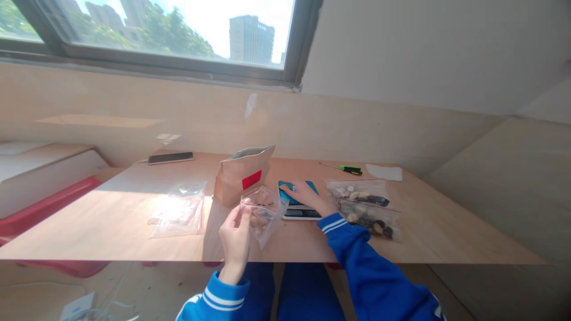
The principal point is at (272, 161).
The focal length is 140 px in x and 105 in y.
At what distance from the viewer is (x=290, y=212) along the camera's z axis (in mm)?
410

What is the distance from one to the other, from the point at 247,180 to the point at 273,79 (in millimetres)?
460

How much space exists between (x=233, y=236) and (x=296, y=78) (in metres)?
0.614

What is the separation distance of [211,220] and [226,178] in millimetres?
165

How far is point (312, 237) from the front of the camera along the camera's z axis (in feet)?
1.180

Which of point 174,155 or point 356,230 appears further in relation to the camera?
point 174,155

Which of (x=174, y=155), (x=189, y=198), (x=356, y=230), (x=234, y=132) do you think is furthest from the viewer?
(x=234, y=132)

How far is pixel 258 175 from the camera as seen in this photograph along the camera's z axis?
15.63 inches

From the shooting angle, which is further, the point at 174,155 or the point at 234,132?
the point at 234,132

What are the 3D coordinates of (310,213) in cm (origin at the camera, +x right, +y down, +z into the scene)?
(10.9, 19.8, 40.7)

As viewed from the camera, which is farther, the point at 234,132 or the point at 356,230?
the point at 234,132

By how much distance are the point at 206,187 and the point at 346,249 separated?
42.1 centimetres

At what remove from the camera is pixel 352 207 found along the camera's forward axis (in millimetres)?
416

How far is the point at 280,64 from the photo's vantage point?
46.8 cm

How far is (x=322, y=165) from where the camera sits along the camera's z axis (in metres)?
0.688

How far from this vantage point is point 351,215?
15.20 inches

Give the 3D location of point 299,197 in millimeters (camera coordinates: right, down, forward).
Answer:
(70, 125, 376)

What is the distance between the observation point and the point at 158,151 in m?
0.679

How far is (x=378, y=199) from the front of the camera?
41.4cm

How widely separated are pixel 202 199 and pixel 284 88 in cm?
56.6

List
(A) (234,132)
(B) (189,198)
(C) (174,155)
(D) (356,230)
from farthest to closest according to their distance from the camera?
(A) (234,132) > (C) (174,155) > (B) (189,198) > (D) (356,230)

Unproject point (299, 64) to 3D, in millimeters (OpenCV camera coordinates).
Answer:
(85, -411, 455)

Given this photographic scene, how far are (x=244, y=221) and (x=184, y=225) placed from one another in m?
0.189
